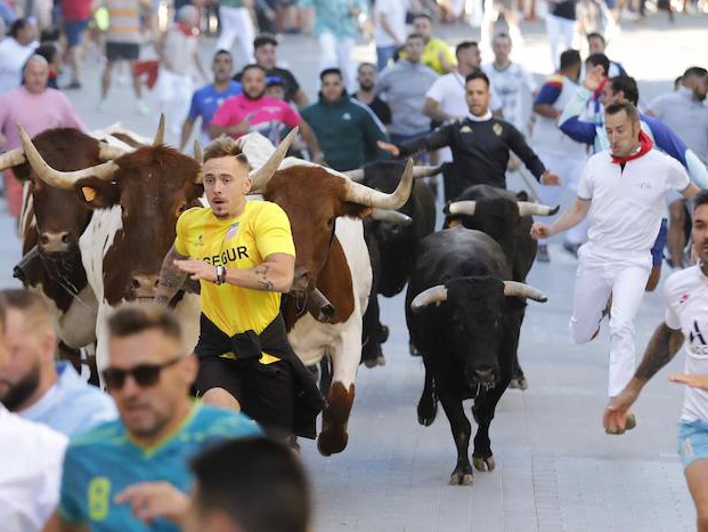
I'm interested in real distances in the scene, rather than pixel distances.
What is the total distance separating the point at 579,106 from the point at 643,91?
44.3 feet

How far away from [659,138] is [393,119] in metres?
6.26

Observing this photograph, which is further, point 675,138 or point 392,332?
point 392,332

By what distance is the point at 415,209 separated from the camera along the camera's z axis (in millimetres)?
15960

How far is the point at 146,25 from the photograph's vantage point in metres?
33.5

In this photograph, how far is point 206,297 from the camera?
10853 millimetres

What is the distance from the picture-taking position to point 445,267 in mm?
13537

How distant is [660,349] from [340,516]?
3.03 m

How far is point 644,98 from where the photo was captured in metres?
32.5

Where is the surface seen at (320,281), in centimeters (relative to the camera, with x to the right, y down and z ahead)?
(-16, 7, 1243)

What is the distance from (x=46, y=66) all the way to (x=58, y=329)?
5723 millimetres

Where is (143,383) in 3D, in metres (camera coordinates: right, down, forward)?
(-0.48, 0.26, 5.86)

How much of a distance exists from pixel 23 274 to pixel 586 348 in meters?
5.50

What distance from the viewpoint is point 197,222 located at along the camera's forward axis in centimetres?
1078

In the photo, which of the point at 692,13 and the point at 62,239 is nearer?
the point at 62,239

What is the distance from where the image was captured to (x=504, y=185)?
18.4 meters

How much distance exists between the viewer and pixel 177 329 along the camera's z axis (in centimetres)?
595

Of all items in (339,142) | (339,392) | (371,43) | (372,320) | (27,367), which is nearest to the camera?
(27,367)

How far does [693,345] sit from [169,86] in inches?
703

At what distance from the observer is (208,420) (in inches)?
236

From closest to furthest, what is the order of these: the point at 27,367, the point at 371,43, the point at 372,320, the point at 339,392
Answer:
1. the point at 27,367
2. the point at 339,392
3. the point at 372,320
4. the point at 371,43

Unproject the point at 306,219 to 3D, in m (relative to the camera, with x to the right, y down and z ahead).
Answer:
(-0.22, -0.22, 12.22)

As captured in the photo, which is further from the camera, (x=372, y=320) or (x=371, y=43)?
(x=371, y=43)
